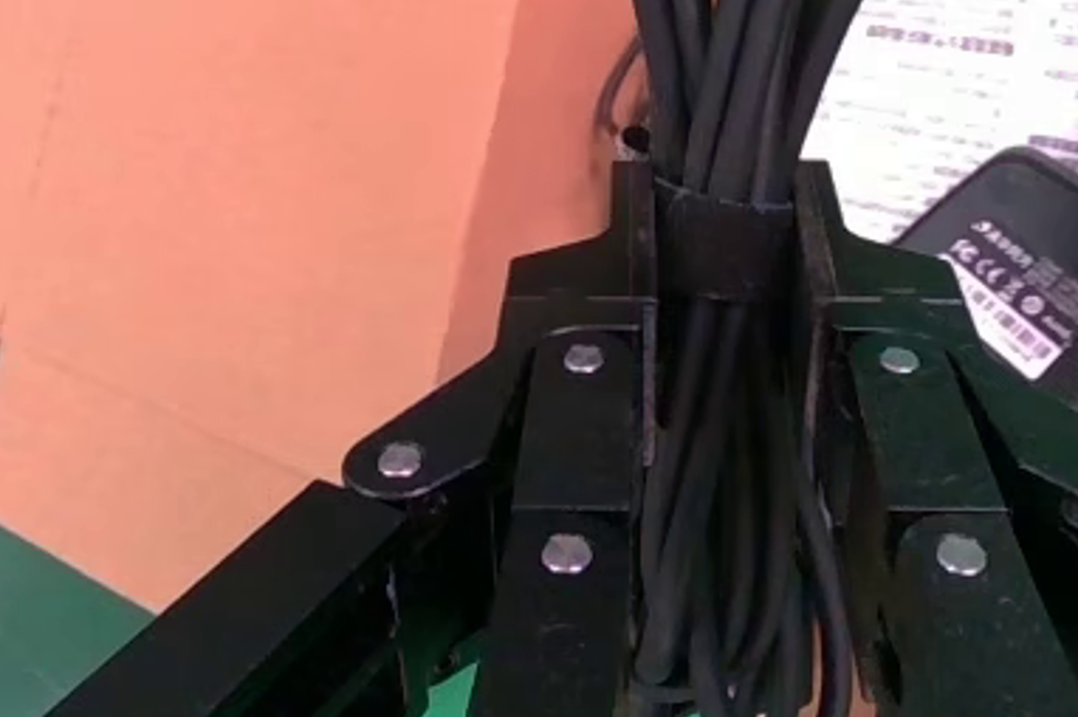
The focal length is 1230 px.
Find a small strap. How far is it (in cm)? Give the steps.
Location: (723, 238)
Endpoints: (712, 299), (726, 201)
Apparent span = √((726 - 712)² + (299 - 201)²) = 99 px
Actual span ≈ 1.2 cm
Distance from the camera = focal length · actual span / apparent span = 1230 · 1.2 / 99 = 14.9 cm
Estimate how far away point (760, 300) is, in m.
0.152
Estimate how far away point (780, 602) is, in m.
0.156
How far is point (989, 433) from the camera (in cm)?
11.6
